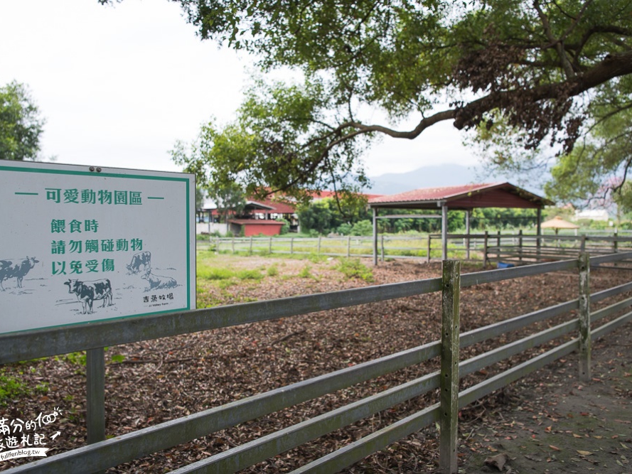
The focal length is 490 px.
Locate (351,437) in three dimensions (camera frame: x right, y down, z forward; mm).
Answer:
(289, 1629, 3965)

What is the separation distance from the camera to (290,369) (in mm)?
5638

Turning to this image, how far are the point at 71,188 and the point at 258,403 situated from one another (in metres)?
1.17

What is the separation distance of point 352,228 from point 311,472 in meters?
46.5

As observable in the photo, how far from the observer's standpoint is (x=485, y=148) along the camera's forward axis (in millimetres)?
13983

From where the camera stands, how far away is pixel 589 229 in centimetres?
4677

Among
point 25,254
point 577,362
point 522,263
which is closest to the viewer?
point 25,254

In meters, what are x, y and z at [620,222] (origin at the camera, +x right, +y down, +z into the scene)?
(33.17, -1.55, 52.93)

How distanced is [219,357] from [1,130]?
31.7 feet

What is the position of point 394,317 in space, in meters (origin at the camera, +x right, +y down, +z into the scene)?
(1.33, 1.36, 8.24)

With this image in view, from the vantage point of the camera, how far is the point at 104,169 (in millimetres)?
1933

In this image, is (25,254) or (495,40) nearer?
(25,254)

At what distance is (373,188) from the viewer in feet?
40.8

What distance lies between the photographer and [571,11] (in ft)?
29.6

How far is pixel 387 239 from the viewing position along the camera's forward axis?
20610 millimetres

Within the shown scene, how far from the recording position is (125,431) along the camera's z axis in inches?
152

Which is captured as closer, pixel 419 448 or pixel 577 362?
pixel 419 448

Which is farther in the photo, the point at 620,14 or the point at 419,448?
the point at 620,14

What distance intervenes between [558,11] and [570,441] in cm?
864

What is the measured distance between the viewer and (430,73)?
10.1 meters

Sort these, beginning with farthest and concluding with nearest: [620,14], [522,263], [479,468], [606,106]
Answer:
[522,263]
[606,106]
[620,14]
[479,468]

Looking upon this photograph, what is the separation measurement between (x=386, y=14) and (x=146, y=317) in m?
8.45

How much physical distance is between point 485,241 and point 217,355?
14291 millimetres
